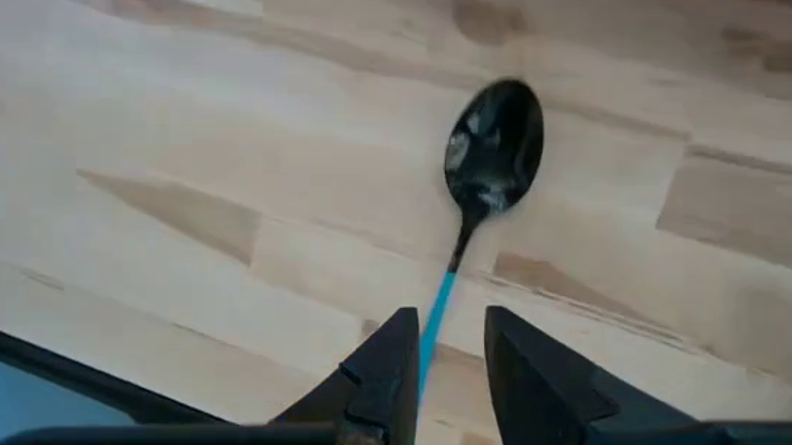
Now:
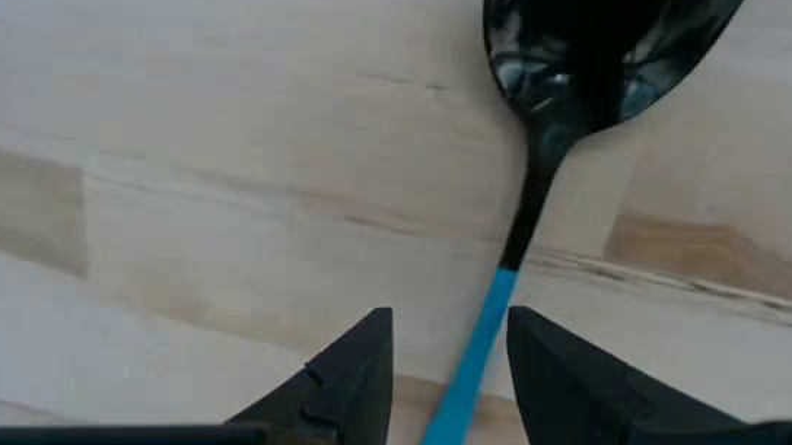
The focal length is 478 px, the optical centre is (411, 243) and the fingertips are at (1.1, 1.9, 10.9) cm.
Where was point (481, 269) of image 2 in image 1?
[438, 276]
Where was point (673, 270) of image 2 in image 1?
[525, 282]
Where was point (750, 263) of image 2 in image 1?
[561, 282]
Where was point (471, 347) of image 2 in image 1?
[433, 315]
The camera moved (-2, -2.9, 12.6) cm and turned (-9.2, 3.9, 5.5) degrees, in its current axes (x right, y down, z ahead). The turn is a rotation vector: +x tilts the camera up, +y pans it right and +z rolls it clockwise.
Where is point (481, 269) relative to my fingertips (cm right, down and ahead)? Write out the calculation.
Same point in image 1: (438, 276)
Lens distortion: small
Without the rotation = (438, 276) rotated by (9.2, -3.9, -5.5) degrees = (405, 198)
Shift in x = 405 - 481 = -76 px
Pixels from centre = 405 - 411 = -6 px
Depth = (focal length * move right - pixels from centre * move ahead) / shift = (478 * (-2) - (-6) * 12.6) / (-76) = (-956 - (-75.6)) / (-76) = -880.4 / (-76) = 11.6 cm
Right of the camera = (x - centre x) * depth / focal length = (481 - 411) * 11.6 / 478 = 1.7 cm
Down from the camera = (y - centre y) * depth / focal length = (269 - 243) * 11.6 / 478 = 0.6 cm
Offset = (right, down, depth) - fingertips = (1.7, 0.6, 11.6) - (1.1, 1.9, 10.9) = (0.6, -1.3, 0.7) cm
Between the fingers? maybe
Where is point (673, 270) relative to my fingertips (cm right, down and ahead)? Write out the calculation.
Same point in image 1: (525, 282)
Lens distortion: small
Without the rotation = (525, 282) rotated by (9.2, -3.9, -5.5) degrees = (491, 196)
Shift in x = 491 - 673 = -182 px
Pixels from centre = 491 - 411 = 80 px
Depth = (focal length * move right - pixels from centre * move ahead) / shift = (478 * (-2) - 80 * 12.6) / (-182) = (-956 - 1008) / (-182) = -1964 / (-182) = 10.8 cm
Right of the camera = (x - centre x) * depth / focal length = (673 - 411) * 10.8 / 478 = 5.9 cm
Down from the camera = (y - centre y) * depth / focal length = (270 - 243) * 10.8 / 478 = 0.6 cm
Offset = (right, down, depth) - fingertips = (5.9, 0.6, 10.8) - (1.1, 1.9, 10.9) = (4.8, -1.3, -0.1) cm
Between the fingers? maybe
